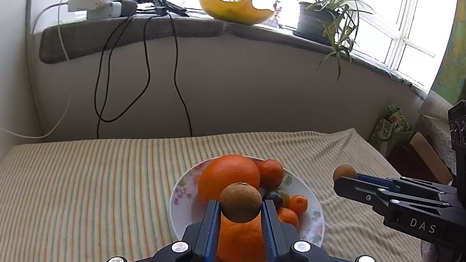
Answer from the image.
Q: What width must the gripper clear to close on the brown round fruit seen at (240, 200)?
A: I'd say 2.3 centimeters.
Q: How do the flowered white plate seen at (186, 208) and the potted plant seen at (329, 21) compare, which is closer to the camera?
A: It looks like the flowered white plate is nearer.
Q: Depth-wise, which is further back, the brown round fruit seen at (240, 200) or the yellow dish seen at (242, 12)?
A: Probably the yellow dish.
